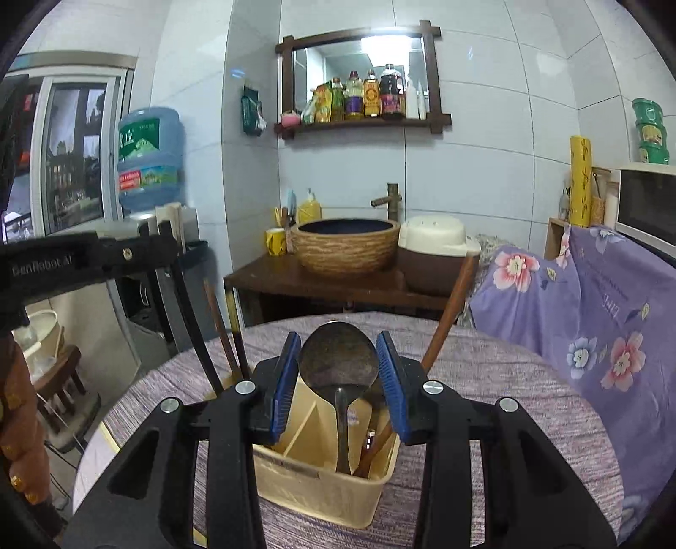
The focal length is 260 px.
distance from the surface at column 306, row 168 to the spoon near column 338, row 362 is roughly 115 cm
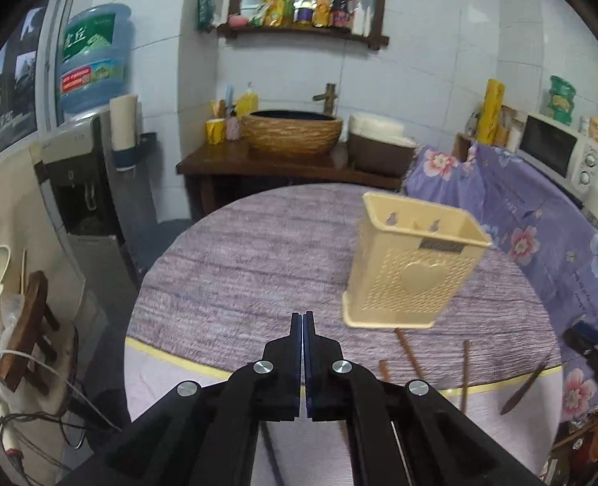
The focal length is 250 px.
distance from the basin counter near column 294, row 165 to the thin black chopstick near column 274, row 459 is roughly 76 cm
